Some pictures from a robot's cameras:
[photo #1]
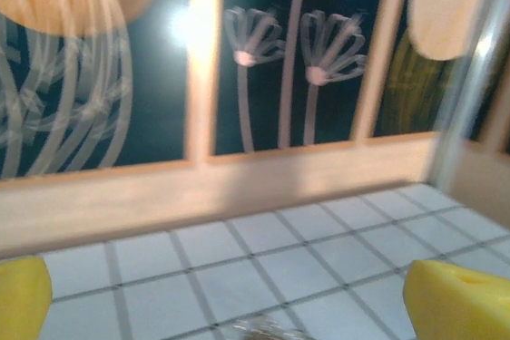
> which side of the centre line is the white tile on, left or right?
left
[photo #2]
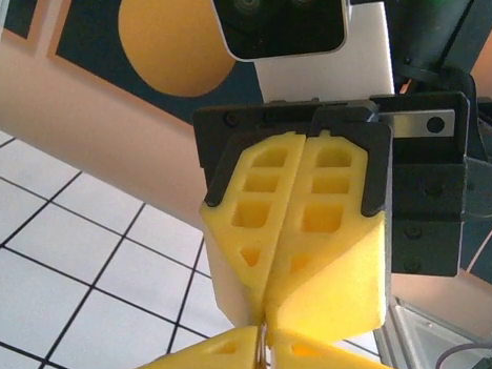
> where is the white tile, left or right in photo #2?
left
